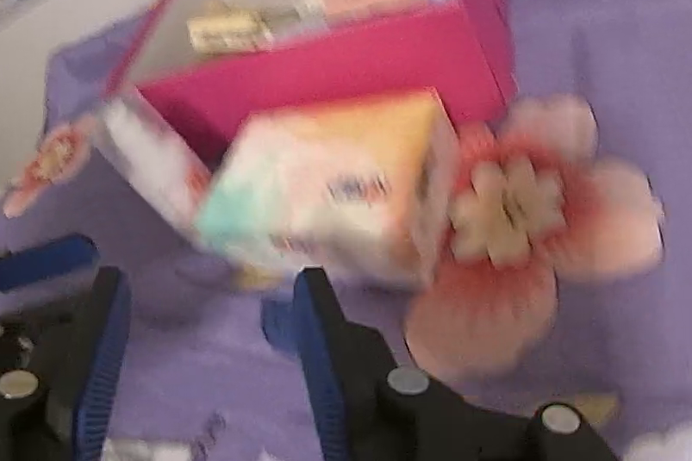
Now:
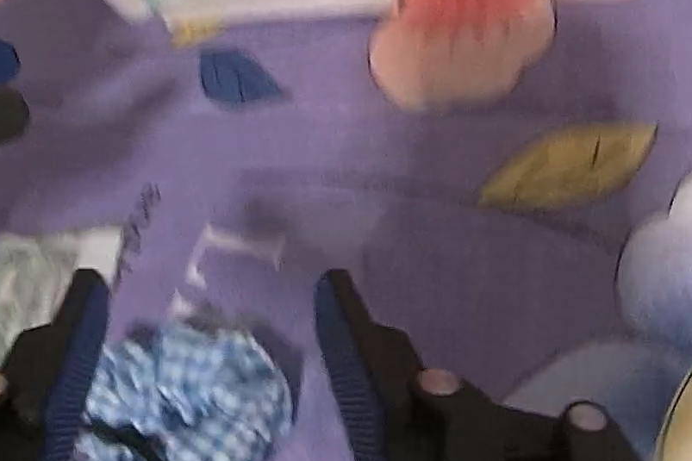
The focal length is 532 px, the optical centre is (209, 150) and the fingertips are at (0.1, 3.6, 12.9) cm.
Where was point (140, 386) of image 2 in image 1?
out of view
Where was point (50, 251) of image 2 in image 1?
[125, 454]
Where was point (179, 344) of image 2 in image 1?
out of view
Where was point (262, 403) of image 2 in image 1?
out of view
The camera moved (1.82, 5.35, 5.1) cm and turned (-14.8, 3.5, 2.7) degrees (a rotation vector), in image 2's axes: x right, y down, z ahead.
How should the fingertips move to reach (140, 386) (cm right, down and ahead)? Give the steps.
In image 1: out of view, so can't triangulate
Depth ≈ 16.7 cm
Right of the camera ≈ -2.3 cm
Down from the camera ≈ 8.0 cm
From the fingertips = (right, down, depth) - fingertips = (-2.3, 8.0, 16.7) - (0.1, 3.6, 12.9) = (-2.4, 4.4, 3.8) cm
Is that point where the fingertips would close? no
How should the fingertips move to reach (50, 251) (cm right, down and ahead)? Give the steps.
In image 1: (125, 454)
Lens distortion: significant, but it mostly cancels in the depth
Without the rotation = (125, 454) rotated by (14.8, -3.5, -2.7) degrees = (112, 298)
Parallax in x = 112 - 50 = 62 px
Pixels from centre = 112 - 209 = -97 px
Depth = (focal length · move right - pixels from centre · move ahead) / parallax = (532 · 1.82 - (-97) · 5.1) / 62 = (968.24 - (-494.7)) / 62 = 1462.94 / 62 = 23.6 cm
Right of the camera ≈ -7.4 cm
Down from the camera ≈ 4.7 cm
From the fingertips = (right, down, depth) - fingertips = (-7.4, 4.7, 23.6) - (0.1, 3.6, 12.9) = (-7.5, 1.1, 10.7) cm
Is that point where the fingertips would close? no
